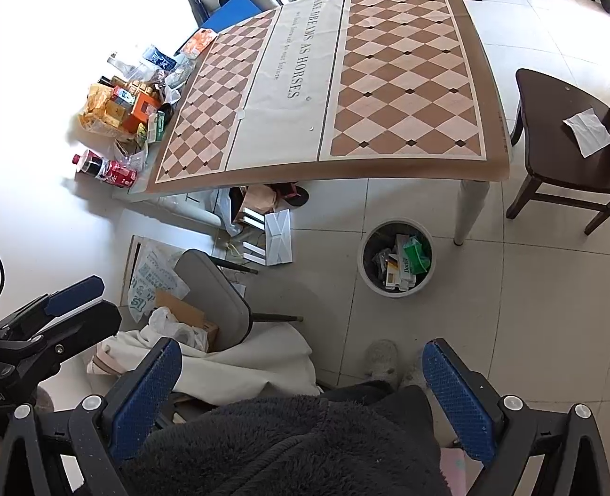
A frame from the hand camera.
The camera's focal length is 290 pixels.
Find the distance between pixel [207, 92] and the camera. 728 mm
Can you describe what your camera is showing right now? I see a table with a brown and cream diamond-patterned cover and clutter at its left end, with a dark wooden chair, a bin and assorted items on the tiled floor around it, and a person in dark fuzzy clothing at the bottom between gripper jaws.
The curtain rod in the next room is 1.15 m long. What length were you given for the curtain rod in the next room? The curtain rod in the next room is 1.15 m long.
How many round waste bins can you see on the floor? There is one round waste bin on the floor.
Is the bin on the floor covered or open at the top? Open at the top
